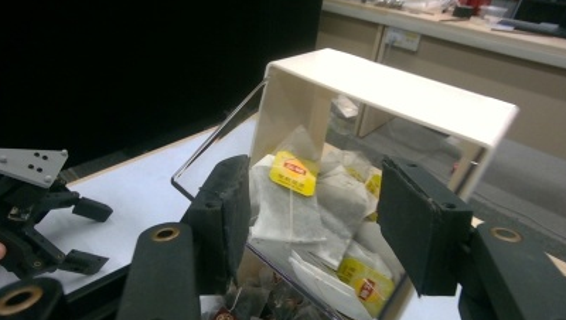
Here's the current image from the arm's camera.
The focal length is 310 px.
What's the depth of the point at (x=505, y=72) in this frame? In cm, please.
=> approximately 124 cm
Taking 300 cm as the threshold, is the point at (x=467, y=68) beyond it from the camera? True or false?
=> false
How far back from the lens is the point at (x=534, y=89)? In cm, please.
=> approximately 121 cm
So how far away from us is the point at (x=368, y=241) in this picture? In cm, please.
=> approximately 18 cm
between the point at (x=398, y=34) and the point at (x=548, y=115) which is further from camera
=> the point at (x=398, y=34)
